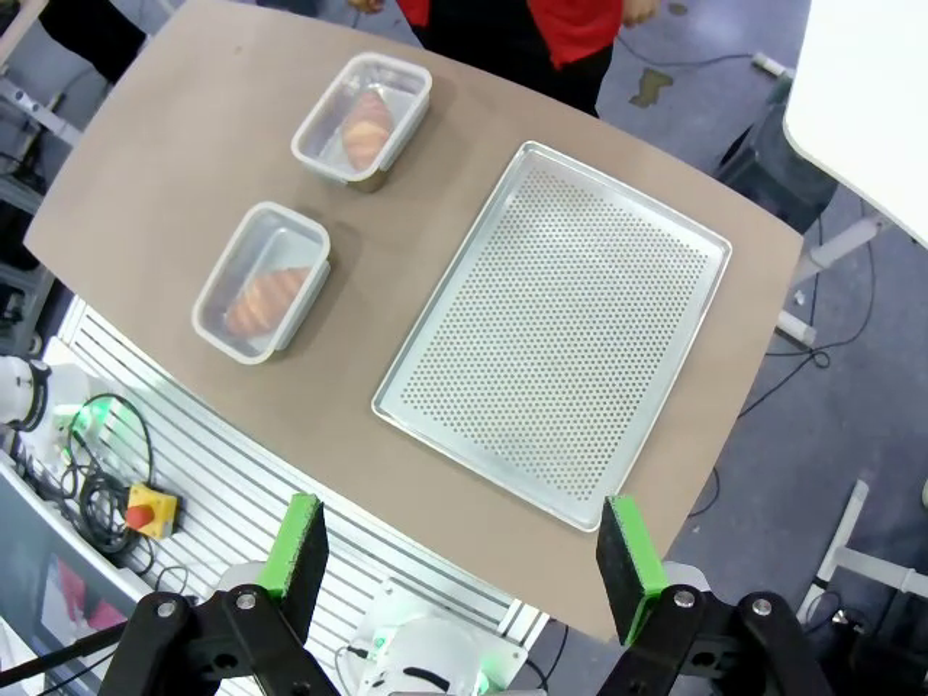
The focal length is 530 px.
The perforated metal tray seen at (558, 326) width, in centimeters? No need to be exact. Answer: Just about 31 cm.
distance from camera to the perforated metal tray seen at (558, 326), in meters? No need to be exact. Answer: Maybe 0.63 m.
